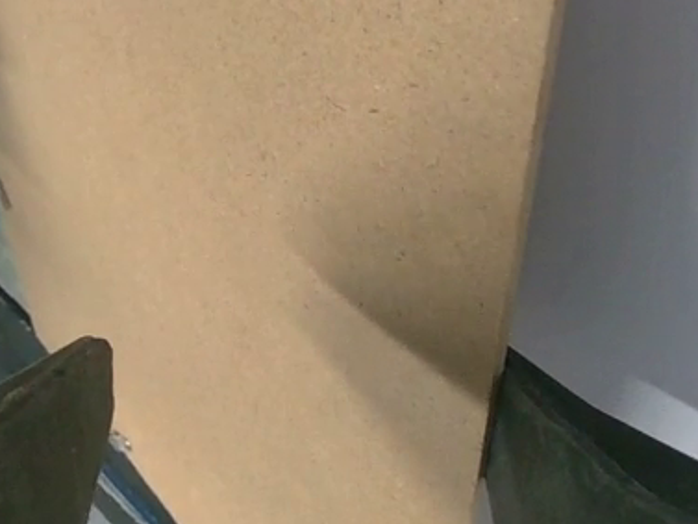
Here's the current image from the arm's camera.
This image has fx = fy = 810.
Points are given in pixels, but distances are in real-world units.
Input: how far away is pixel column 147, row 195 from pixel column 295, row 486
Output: 9.4 cm
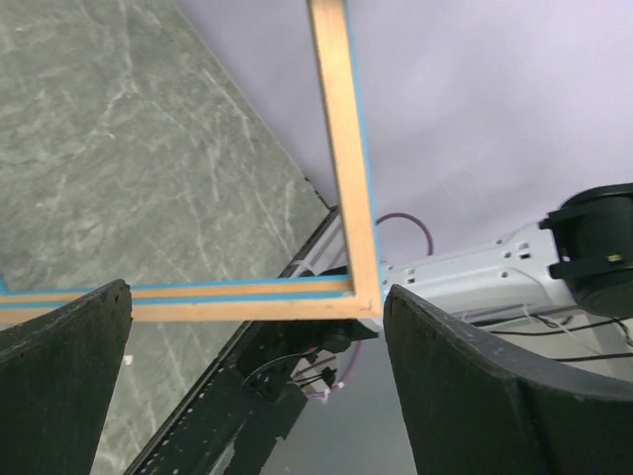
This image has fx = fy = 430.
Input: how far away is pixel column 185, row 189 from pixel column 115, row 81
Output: 16.4 cm
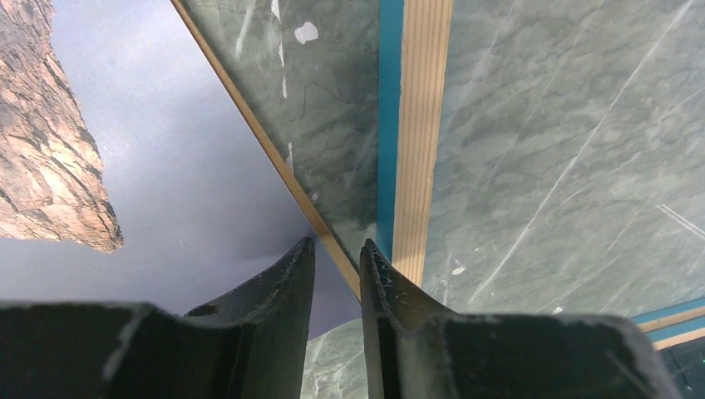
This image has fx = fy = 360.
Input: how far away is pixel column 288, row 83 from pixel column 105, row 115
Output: 5.6 cm
